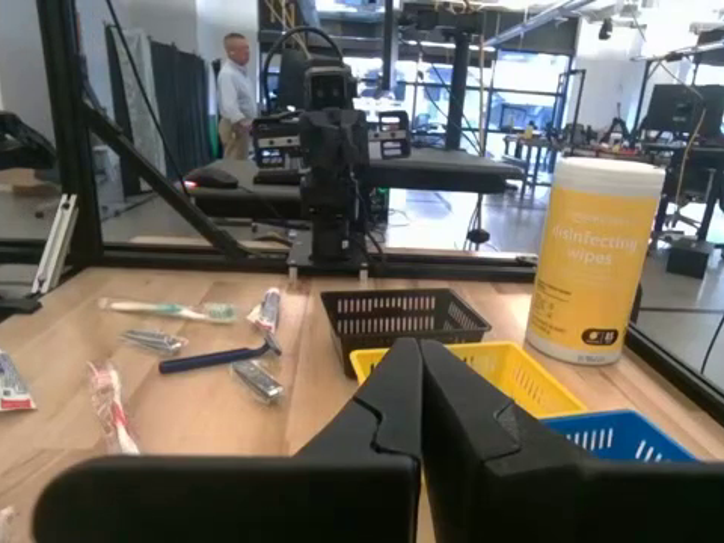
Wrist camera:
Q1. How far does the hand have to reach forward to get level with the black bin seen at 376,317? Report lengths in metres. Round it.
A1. Around 0.40 m

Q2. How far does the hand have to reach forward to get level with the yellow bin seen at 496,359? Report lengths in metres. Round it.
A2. Around 0.30 m

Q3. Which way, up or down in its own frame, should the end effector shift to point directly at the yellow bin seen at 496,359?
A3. Down

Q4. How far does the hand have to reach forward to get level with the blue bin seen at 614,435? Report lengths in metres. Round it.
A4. Around 0.19 m

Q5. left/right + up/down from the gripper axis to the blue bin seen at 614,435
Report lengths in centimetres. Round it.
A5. Right: 16 cm; down: 17 cm

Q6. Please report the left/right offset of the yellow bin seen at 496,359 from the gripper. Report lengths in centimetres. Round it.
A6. Right: 10 cm

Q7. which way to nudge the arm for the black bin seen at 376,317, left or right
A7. Left

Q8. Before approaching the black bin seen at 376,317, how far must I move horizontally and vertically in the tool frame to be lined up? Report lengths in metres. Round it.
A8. Left: 0.01 m; down: 0.18 m

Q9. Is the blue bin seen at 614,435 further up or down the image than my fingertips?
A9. Down

